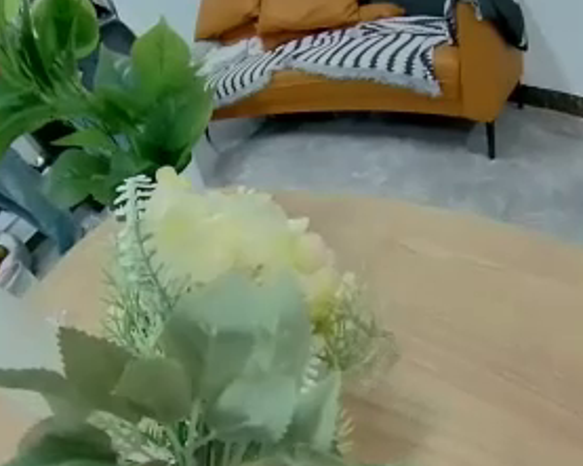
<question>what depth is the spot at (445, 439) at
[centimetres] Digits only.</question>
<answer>15.8</answer>
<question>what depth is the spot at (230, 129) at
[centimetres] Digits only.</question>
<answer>219.9</answer>
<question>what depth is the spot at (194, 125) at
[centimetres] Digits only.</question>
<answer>29.3</answer>
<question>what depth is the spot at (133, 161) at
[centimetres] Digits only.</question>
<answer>23.4</answer>
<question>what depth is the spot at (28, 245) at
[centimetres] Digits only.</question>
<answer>203.4</answer>
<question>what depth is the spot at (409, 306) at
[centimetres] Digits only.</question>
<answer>23.7</answer>
